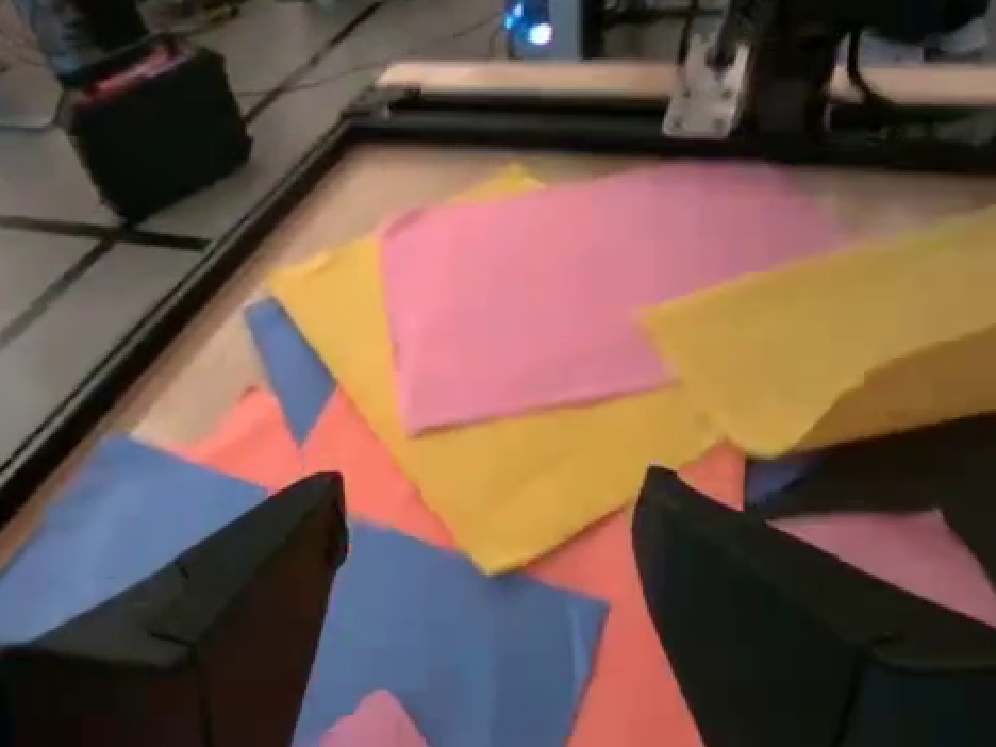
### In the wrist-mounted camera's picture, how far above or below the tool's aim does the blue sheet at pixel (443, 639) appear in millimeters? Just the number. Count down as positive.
155

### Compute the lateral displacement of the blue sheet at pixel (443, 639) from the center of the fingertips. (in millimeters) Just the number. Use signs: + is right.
-3

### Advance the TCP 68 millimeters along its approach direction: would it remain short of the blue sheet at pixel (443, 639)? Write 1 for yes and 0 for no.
1

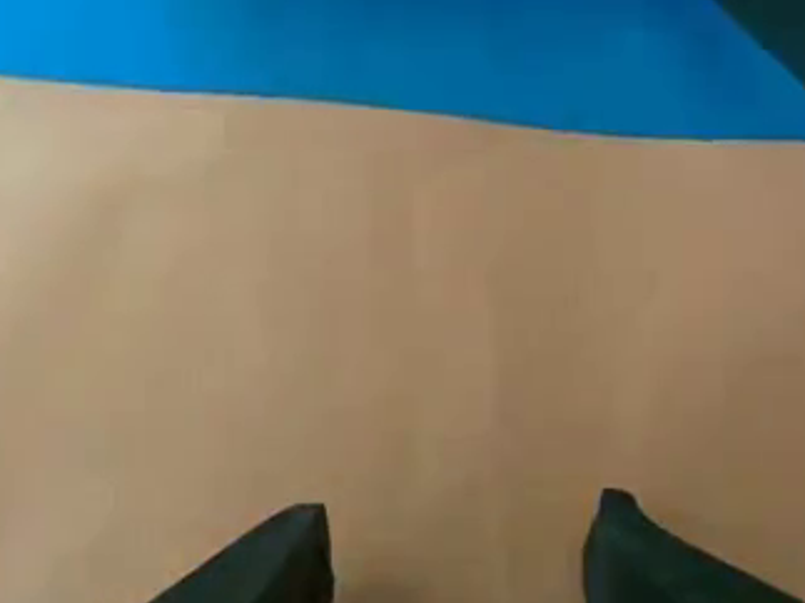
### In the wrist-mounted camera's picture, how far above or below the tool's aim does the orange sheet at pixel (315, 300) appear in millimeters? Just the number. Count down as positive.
-27

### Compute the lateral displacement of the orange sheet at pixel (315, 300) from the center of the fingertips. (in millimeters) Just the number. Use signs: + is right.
-19

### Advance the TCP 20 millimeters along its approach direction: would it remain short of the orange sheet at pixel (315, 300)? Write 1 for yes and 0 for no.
1

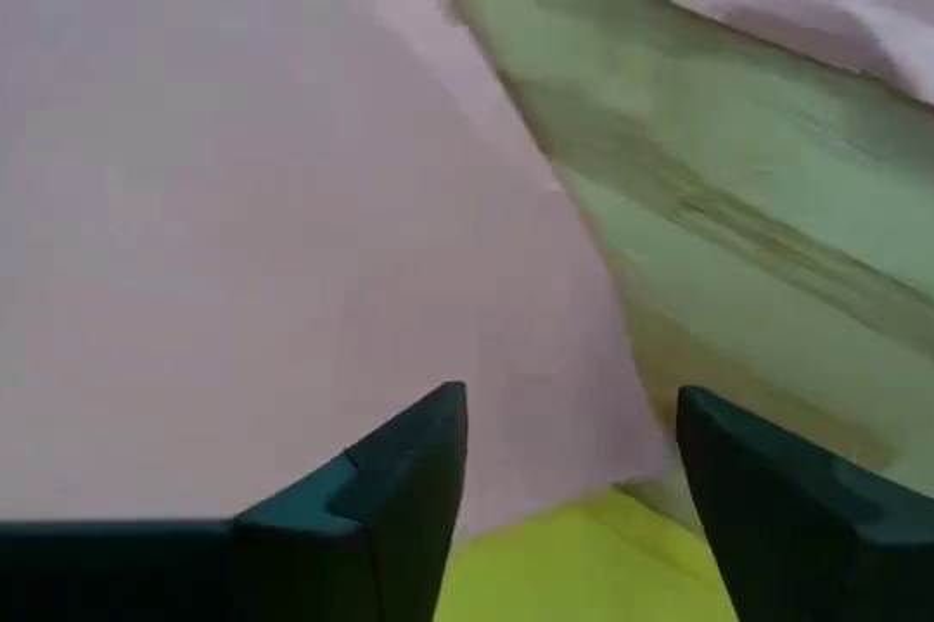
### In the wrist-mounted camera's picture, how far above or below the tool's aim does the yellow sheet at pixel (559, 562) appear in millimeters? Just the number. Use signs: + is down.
47

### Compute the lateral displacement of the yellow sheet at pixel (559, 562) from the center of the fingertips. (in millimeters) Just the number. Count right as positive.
-2

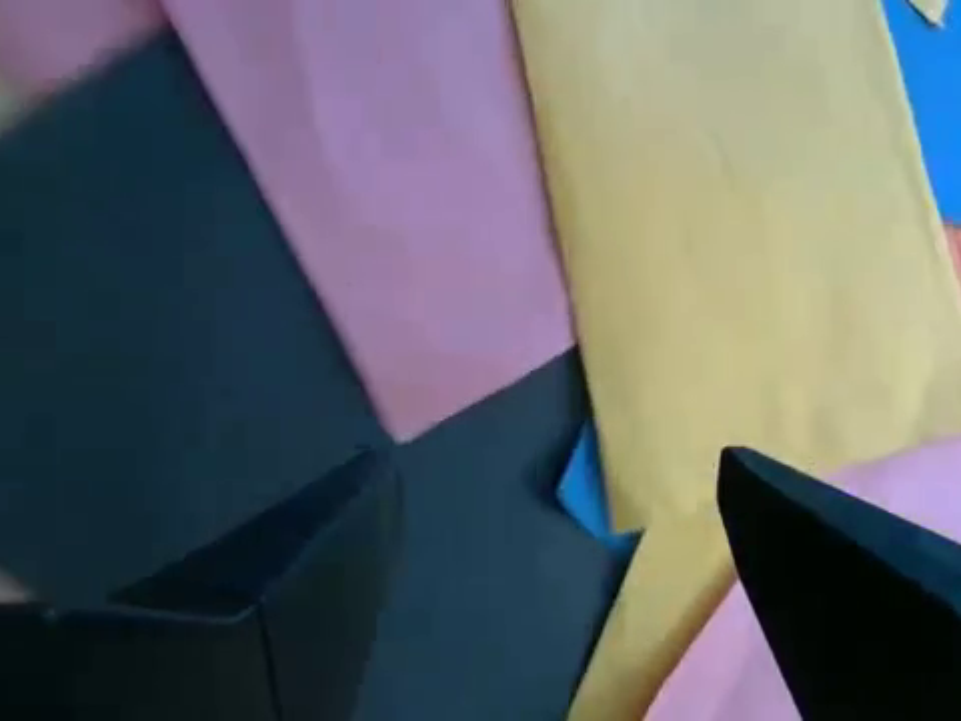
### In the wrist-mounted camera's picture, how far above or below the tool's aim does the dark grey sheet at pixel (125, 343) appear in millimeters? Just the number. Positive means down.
-10

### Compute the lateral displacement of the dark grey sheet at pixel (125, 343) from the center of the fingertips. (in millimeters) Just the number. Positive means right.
-94

